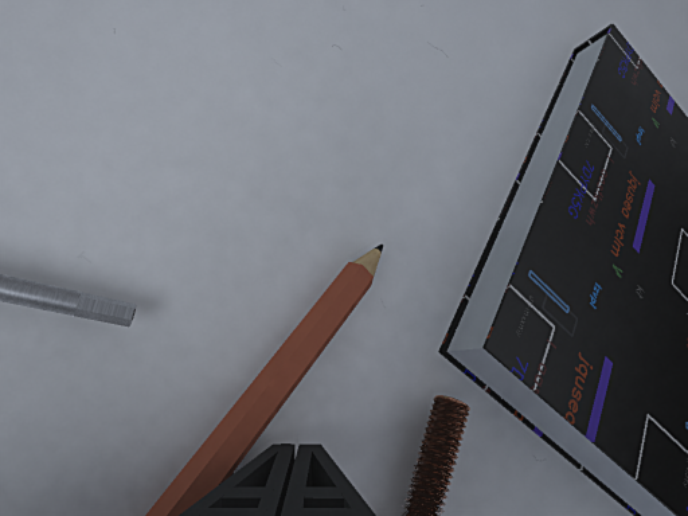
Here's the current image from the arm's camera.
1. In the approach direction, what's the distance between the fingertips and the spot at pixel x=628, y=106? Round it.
4 inches from the fingertips.
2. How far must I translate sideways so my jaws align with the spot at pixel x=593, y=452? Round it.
Probably 3 inches to the right.
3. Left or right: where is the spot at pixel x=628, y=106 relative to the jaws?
Going by the photo, right.
